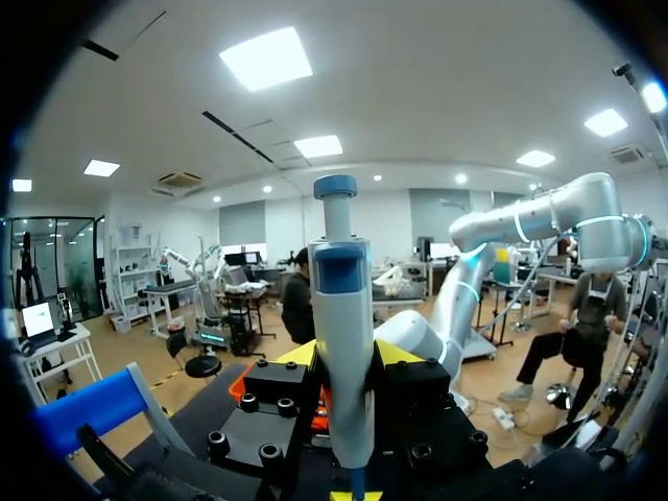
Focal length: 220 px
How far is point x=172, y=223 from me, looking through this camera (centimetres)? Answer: About 405 centimetres.
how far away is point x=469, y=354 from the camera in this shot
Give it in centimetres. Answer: About 181 centimetres.
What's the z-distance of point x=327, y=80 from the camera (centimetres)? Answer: About 146 centimetres.
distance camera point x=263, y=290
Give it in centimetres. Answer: About 235 centimetres.
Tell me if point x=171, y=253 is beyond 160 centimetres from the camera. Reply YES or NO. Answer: YES.
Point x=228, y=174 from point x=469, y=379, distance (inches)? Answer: About 180 inches.
